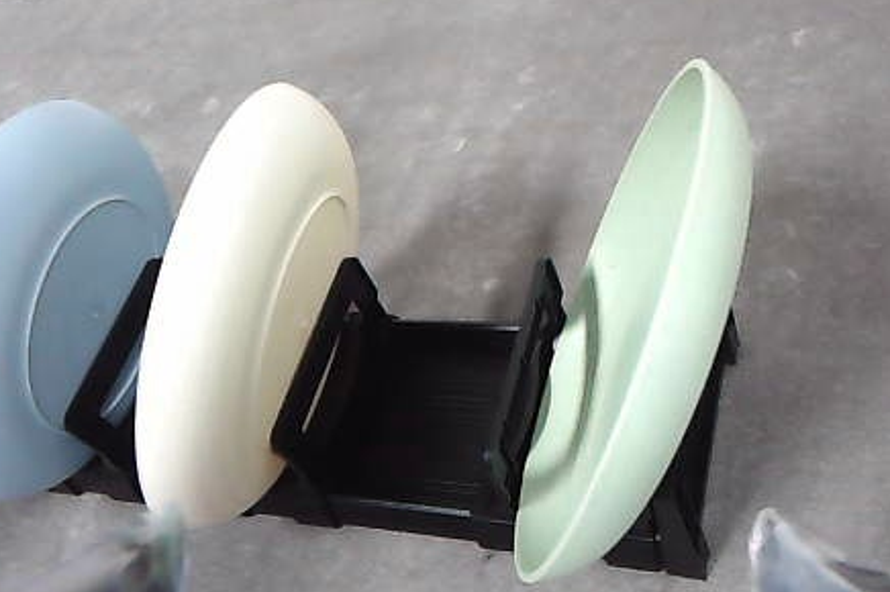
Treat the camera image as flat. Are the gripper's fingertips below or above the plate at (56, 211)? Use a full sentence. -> The gripper's fingertips appear below the plate at (56, 211) in the camera image.
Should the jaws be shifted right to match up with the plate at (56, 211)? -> no
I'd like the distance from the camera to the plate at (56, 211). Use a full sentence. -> The camera sees the plate at (56, 211) at a depth of 0.408 m.
